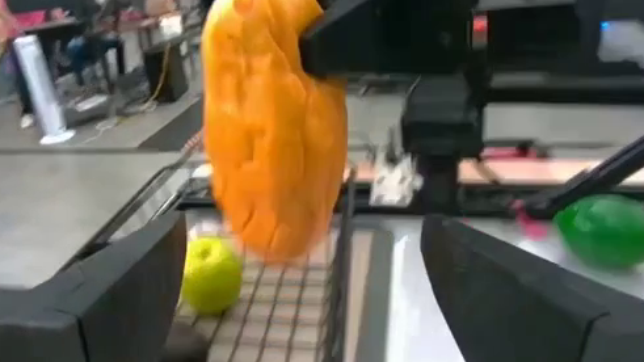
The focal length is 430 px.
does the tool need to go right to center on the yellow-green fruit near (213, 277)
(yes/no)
no
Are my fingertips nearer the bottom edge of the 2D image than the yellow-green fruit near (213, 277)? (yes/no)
no
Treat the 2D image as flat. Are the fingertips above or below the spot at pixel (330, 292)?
above
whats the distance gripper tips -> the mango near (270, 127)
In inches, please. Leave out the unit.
1.5
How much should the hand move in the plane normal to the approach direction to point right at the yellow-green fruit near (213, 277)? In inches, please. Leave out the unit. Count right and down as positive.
(-2.5, 7.7)
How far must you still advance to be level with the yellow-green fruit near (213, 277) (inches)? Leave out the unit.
9.9
